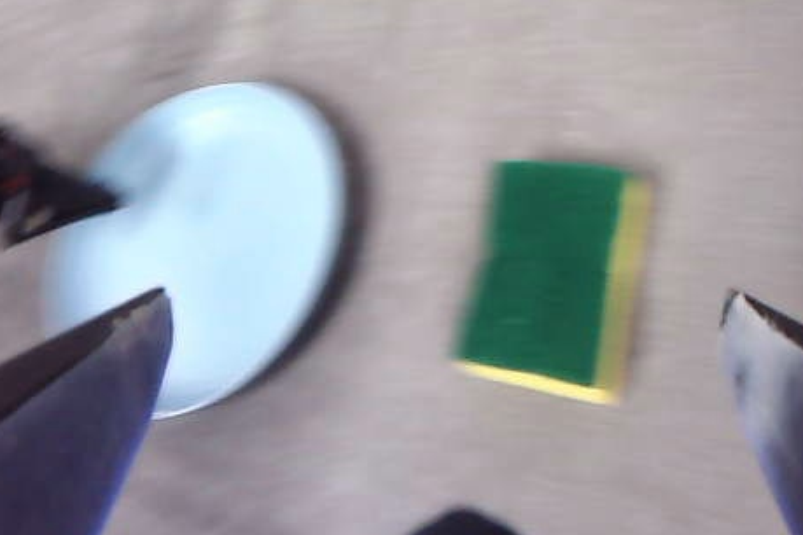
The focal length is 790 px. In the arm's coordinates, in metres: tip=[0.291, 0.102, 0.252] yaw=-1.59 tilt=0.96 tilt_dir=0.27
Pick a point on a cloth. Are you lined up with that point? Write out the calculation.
Cloth: pixel (553, 273)
Going straight down, the gripper lands at: (667, 498)
Offset right in the image ≈ -0.033 m
Offset up in the image ≈ 0.089 m
Image right, in the arm's axes = (cos(yaw), sin(yaw)) = (cos(-1.59), sin(-1.59)) = (-0.019, -1.000)
Image up, in the arm's axes = (-sin(yaw), cos(yaw)) = (1.000, -0.019)
Move = offset right * image right + offset up * image up = -0.033 * (-0.019, -1.000) + 0.089 * (1.000, -0.019) = (0.090, 0.031) m
New position = tip + move = (0.291, 0.102) + (0.090, 0.031) = (0.381, 0.133) m
Length of the move = sqrt(0.090^2 + 0.031^2) = 0.095 m
Lined up (within 0.02 m)? 0.095 >= 0.02, so no
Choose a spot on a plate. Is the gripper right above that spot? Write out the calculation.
Plate: pixel (210, 240)
Going straight down, the gripper lands at: (667, 498)
Offset right in the image ≈ -0.248 m
Offset up in the image ≈ 0.150 m
Image right, in the arm's axes = (cos(yaw), sin(yaw)) = (cos(-1.59), sin(-1.59)) = (-0.019, -1.000)
Image up, in the arm's axes = (-sin(yaw), cos(yaw)) = (1.000, -0.019)
Move = offset right * image right + offset up * image up = -0.248 * (-0.019, -1.000) + 0.150 * (1.000, -0.019) = (0.155, 0.245) m
New position = tip + move = (0.291, 0.102) + (0.155, 0.245) = (0.446, 0.347) m
Length of the move = sqrt(0.155^2 + 0.245^2) = 0.290 m
Lined up (within 0.02 m)? 0.290 >= 0.02, so no
